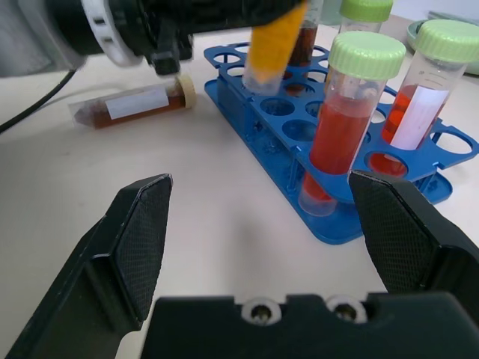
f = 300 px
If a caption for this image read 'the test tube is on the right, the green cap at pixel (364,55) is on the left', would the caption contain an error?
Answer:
no
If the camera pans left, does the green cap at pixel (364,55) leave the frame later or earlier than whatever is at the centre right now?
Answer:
earlier
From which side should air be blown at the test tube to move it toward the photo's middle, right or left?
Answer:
right
